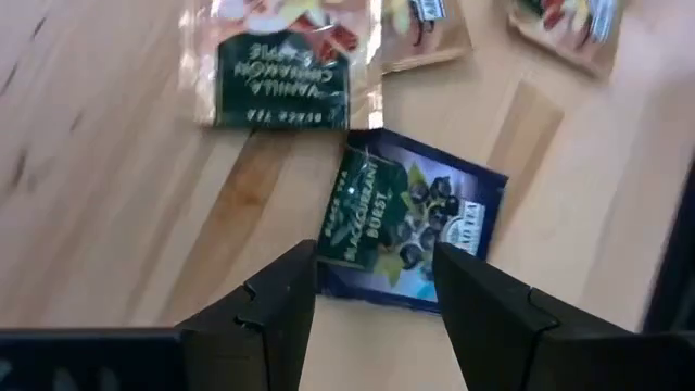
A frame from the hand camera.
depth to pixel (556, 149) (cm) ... 17.3
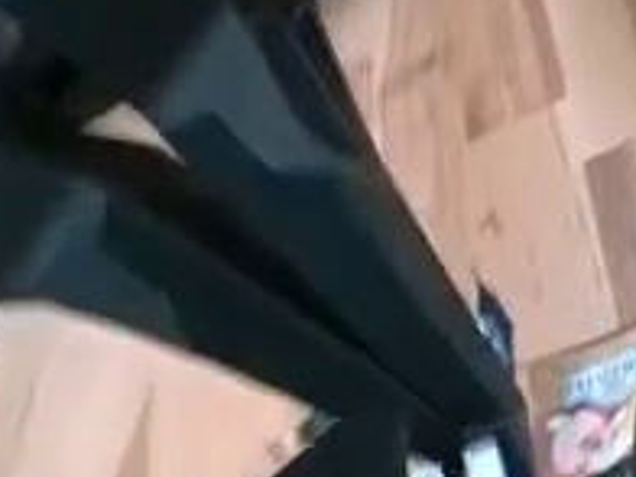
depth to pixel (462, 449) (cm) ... 12.2
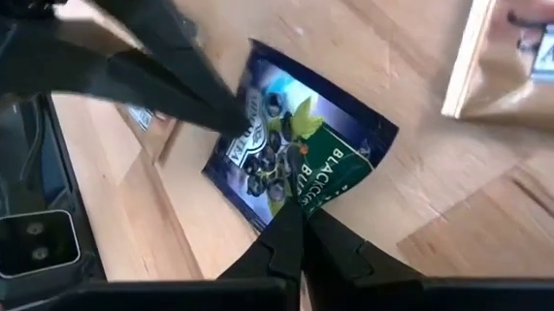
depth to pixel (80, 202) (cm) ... 23.4
